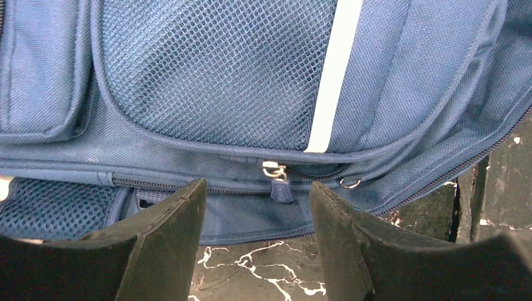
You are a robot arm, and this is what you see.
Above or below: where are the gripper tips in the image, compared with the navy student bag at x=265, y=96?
below
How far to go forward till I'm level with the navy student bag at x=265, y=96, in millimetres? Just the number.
15
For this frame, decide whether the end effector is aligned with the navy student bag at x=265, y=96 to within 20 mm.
nope
